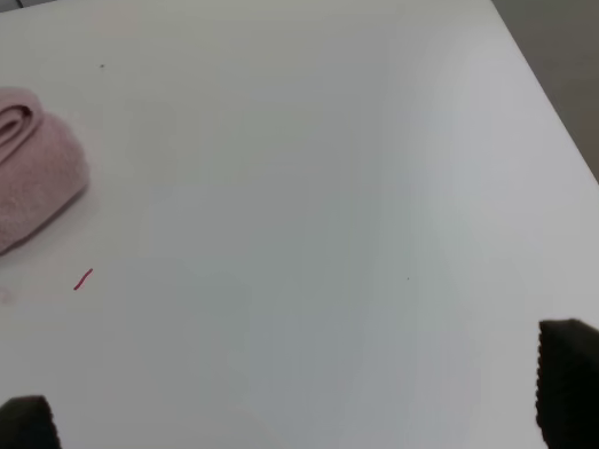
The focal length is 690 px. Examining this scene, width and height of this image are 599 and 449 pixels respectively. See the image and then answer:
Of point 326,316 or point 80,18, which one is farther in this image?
point 80,18

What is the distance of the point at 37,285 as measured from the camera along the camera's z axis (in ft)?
1.26

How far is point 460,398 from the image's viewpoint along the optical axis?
1.031ft

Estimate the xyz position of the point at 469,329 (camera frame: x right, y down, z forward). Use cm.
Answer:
(8.3, 5.1, 33.5)

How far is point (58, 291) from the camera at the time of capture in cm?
37.9

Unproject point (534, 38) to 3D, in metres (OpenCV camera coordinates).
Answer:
(0.259, -0.205, 0.765)

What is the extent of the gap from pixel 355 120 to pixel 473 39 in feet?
0.36

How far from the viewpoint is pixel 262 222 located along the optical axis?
392 millimetres

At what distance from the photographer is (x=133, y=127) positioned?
1.496 ft

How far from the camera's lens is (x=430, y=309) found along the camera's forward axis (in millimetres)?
344

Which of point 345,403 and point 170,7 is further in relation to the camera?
point 170,7

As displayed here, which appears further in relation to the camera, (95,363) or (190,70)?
(190,70)

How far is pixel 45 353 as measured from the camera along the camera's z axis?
1.169 ft

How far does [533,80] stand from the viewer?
1.437ft

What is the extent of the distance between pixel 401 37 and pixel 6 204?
27.8 cm

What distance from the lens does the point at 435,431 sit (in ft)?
1.00

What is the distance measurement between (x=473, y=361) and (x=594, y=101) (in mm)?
649

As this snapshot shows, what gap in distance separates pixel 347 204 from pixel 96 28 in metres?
0.27

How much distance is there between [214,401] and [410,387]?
0.305 feet

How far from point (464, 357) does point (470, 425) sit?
0.03m

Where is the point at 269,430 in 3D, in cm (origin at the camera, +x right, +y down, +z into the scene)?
(-1.4, 9.4, 31.6)
